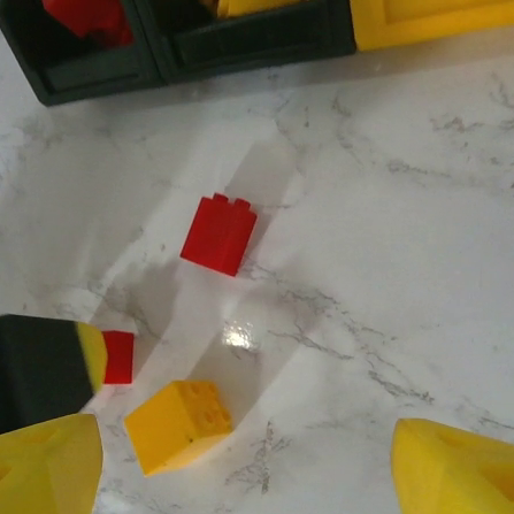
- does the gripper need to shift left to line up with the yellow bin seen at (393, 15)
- Nope
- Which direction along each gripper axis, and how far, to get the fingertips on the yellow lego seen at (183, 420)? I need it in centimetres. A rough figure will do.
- The gripper should go 3 centimetres to the left, 9 centimetres down and 10 centimetres forward.
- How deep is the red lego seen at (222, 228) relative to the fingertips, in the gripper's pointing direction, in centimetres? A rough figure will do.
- Estimated 17 centimetres.
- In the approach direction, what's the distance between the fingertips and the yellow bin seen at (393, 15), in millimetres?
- Something like 162 millimetres.
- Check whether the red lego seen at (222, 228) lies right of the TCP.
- Nope
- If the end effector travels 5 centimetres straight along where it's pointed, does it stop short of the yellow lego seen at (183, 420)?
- Yep
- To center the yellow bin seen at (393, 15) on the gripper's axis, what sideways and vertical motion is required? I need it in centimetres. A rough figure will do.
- In the gripper's frame, pointing the fingers straight at the yellow bin seen at (393, 15) calls for a shift of 7 centimetres to the right and 9 centimetres up.
